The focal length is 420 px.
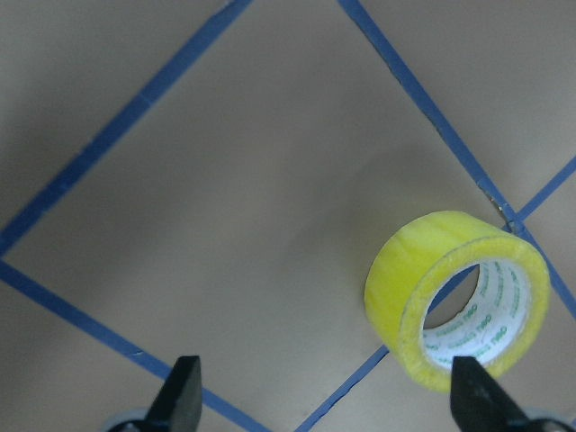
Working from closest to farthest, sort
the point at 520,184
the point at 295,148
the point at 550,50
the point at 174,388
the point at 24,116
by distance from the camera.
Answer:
the point at 174,388
the point at 24,116
the point at 295,148
the point at 550,50
the point at 520,184

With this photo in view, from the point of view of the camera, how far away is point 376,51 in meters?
0.241

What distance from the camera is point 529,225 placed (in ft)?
1.023

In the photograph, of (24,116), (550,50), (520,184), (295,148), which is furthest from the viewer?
(520,184)

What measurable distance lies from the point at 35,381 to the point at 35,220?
10.1 cm

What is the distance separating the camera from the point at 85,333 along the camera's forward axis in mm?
247

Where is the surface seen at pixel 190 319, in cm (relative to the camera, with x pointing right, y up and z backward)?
(-6.3, -6.3, -26.1)

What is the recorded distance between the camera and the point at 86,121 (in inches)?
8.37

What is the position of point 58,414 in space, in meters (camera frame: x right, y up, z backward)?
(-0.144, -0.122, -0.258)

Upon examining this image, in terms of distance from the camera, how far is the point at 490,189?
0.292 m

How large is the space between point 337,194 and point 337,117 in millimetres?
47

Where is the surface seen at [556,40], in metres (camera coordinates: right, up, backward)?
(0.173, 0.115, -0.269)

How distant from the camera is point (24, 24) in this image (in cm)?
19.4

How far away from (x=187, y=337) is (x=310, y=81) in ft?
0.569

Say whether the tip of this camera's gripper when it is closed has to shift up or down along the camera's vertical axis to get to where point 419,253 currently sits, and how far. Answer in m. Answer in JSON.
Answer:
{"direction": "up", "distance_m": 0.036}

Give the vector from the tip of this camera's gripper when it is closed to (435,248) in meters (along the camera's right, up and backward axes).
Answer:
(0.073, 0.039, -0.086)

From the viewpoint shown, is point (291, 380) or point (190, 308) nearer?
point (190, 308)

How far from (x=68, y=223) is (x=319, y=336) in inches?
6.88

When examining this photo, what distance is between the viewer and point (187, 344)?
10.49 inches

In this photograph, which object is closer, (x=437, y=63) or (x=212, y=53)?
(x=212, y=53)

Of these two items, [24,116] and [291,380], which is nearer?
[24,116]

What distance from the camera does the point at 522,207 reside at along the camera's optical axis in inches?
11.99

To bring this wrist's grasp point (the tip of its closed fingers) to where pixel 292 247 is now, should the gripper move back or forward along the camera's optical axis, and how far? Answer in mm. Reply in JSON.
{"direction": "forward", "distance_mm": 105}

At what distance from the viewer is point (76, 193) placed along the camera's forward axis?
0.727 ft

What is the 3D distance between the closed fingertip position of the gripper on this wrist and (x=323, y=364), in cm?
14.8

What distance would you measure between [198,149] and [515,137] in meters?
0.211

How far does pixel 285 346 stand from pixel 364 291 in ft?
0.216
